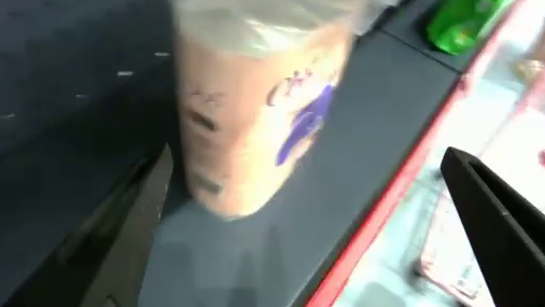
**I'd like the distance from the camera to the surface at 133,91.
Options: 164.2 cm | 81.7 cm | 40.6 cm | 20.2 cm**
40.6 cm

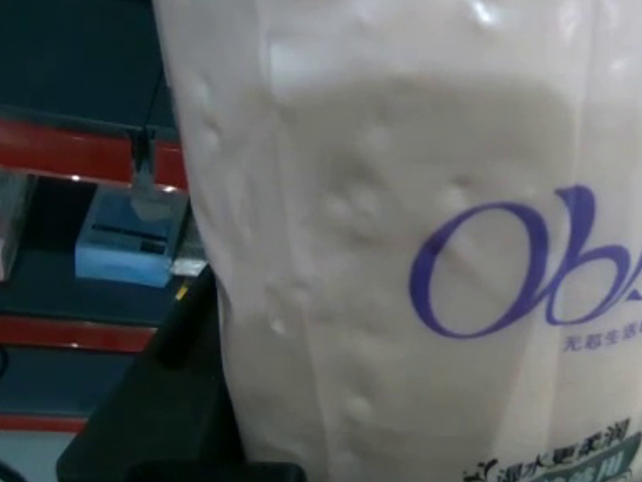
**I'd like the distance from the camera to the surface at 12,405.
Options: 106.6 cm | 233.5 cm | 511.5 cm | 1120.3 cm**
106.6 cm

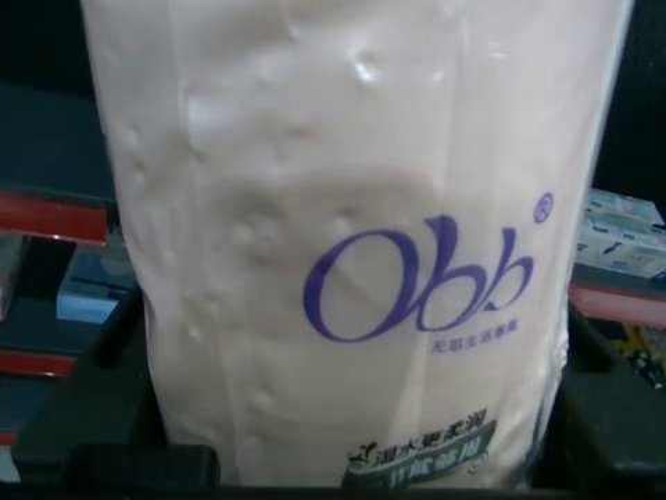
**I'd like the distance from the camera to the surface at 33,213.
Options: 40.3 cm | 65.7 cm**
40.3 cm

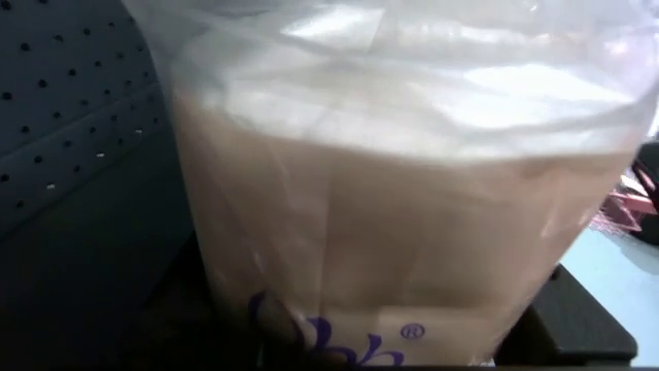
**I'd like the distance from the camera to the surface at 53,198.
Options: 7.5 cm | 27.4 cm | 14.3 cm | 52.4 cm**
27.4 cm

